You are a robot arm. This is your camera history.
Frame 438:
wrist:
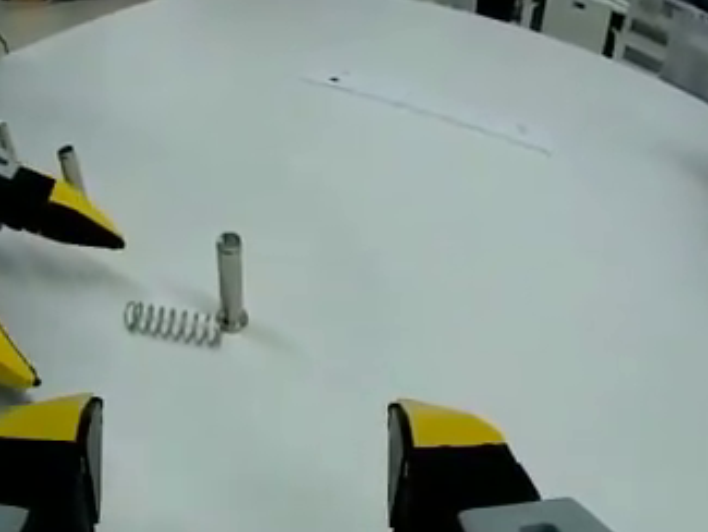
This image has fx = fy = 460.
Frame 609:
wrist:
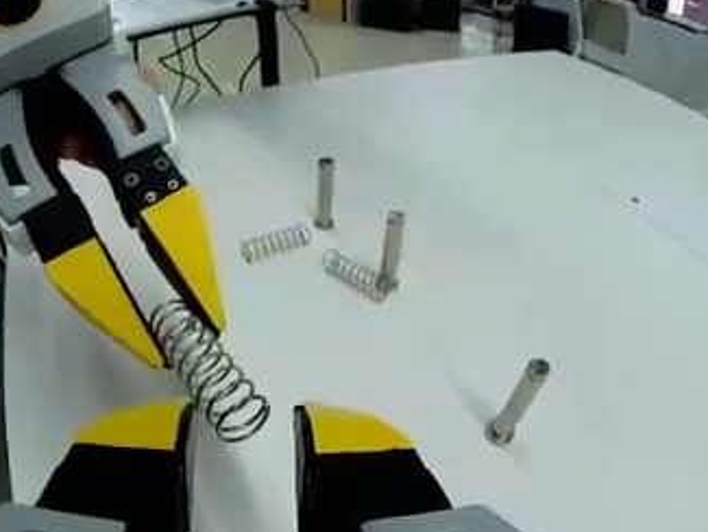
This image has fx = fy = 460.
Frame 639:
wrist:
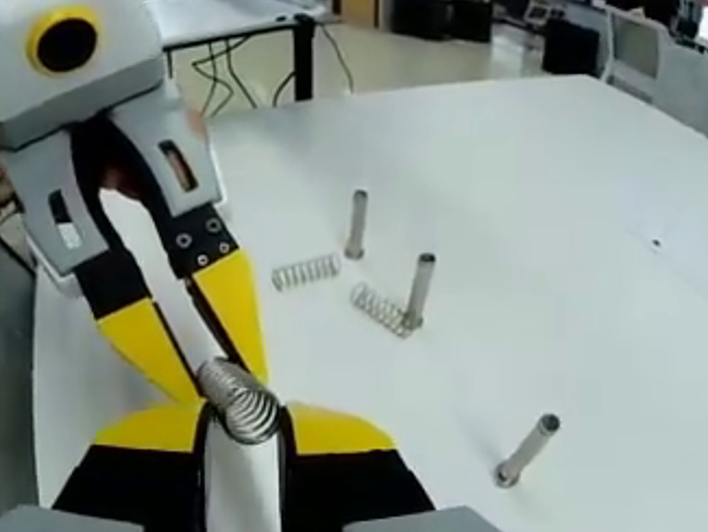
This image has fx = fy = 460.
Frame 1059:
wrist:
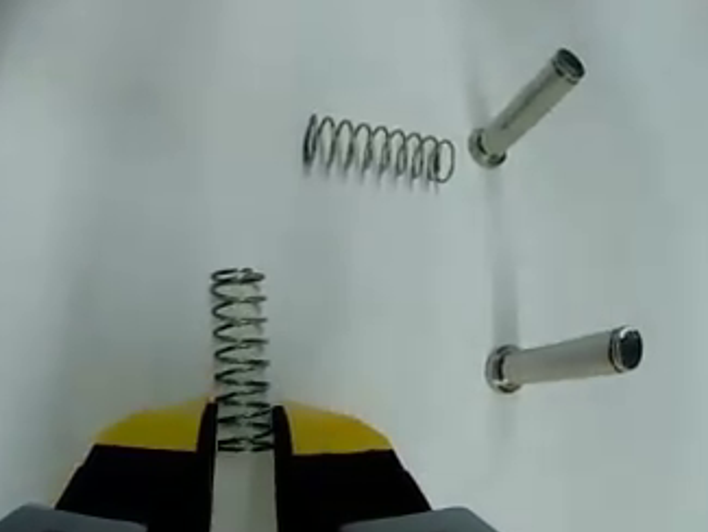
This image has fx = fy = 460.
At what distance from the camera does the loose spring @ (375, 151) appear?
16.4 cm
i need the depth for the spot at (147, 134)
14.0 cm
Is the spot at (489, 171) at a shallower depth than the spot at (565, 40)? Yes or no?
yes
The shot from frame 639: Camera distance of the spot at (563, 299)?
36.6 cm
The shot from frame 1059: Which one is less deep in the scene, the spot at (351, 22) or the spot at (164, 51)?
the spot at (164, 51)
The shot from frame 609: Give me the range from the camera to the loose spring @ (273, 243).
34.4 cm
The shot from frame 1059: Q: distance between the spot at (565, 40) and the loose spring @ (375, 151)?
16.0 cm
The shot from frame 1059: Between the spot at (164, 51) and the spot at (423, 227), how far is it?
11.7 cm
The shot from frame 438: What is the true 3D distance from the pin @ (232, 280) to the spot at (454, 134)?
30.7 cm
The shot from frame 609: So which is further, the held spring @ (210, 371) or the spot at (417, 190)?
the spot at (417, 190)
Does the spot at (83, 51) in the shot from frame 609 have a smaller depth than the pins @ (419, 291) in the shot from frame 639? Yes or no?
yes
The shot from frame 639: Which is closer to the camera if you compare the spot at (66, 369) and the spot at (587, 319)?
the spot at (66, 369)
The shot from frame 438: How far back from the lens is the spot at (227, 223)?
29.5 cm
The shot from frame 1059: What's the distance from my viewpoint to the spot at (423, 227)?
16.1 cm
